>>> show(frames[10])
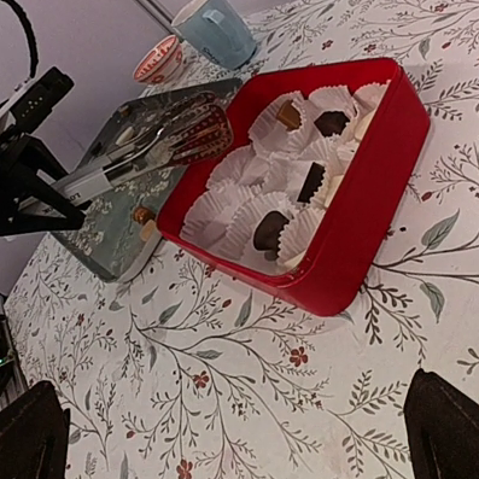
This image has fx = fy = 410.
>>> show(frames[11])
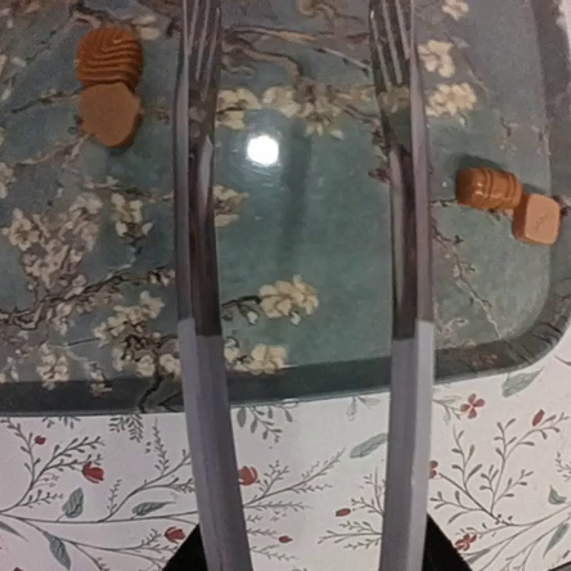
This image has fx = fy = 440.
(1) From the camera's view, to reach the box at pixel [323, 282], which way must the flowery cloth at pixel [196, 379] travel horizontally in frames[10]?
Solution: Right.
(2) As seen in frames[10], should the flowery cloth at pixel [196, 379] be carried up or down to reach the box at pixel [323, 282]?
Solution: Up.
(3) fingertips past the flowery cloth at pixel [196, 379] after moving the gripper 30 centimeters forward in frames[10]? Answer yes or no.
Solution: Yes.
